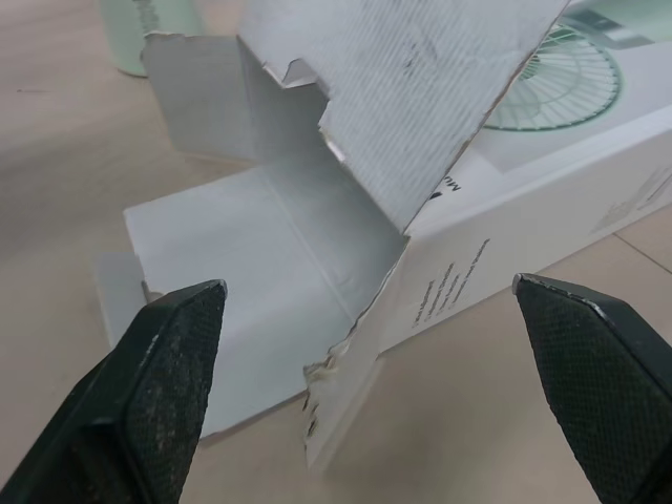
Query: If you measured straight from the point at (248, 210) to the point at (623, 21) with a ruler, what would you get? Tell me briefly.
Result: ~8.8 in
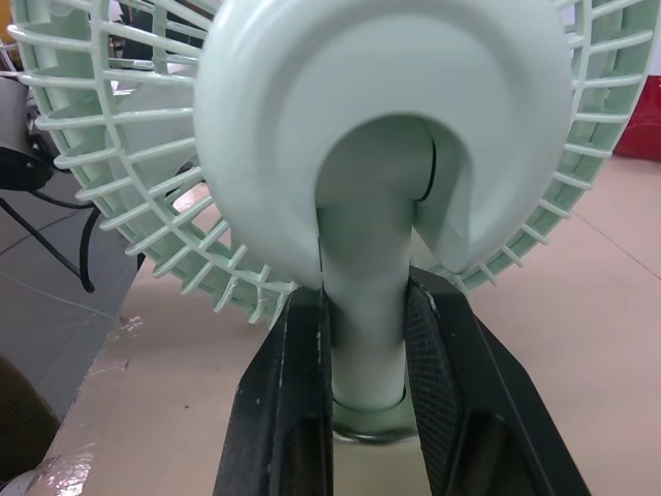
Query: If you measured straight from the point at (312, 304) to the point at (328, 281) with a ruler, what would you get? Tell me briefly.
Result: ~0.4 in
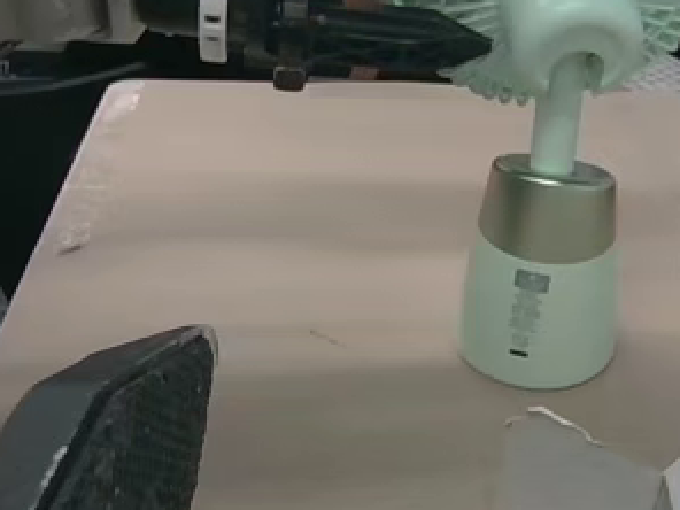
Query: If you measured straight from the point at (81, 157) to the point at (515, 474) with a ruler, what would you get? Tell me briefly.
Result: ~15.4 in
